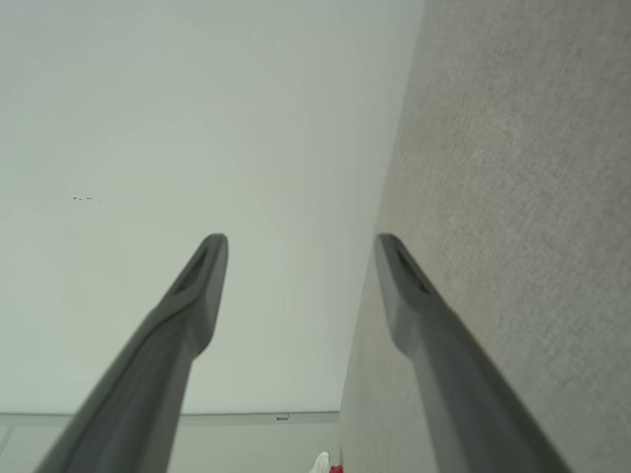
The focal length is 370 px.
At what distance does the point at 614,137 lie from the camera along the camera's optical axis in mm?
141

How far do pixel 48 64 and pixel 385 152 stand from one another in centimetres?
56.5

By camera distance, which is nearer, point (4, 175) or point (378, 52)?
point (378, 52)

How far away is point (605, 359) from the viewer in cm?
14.5

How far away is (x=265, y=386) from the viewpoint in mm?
1058

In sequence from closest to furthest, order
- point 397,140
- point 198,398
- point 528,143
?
point 528,143 < point 397,140 < point 198,398

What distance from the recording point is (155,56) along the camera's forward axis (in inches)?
20.99

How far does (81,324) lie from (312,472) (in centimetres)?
64.6

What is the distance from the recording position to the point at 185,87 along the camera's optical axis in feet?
1.844

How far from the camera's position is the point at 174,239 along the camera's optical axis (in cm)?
73.7

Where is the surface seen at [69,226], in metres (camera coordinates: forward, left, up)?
(0.705, 0.499, 0.020)

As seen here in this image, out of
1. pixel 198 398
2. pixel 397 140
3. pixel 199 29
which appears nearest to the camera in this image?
pixel 397 140

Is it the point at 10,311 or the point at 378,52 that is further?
the point at 10,311

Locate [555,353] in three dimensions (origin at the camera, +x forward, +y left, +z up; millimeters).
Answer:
(169, -109, -53)

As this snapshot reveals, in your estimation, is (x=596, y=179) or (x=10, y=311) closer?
(x=596, y=179)

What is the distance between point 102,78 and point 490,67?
0.571 m

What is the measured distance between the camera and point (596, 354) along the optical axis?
14.9 centimetres

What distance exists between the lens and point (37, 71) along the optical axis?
1.749ft

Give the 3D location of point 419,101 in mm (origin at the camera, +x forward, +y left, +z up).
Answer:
(330, -95, 123)

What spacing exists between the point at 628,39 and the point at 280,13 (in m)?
0.480

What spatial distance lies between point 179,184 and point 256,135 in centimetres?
17.8

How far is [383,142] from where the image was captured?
632mm

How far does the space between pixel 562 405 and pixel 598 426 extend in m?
0.017
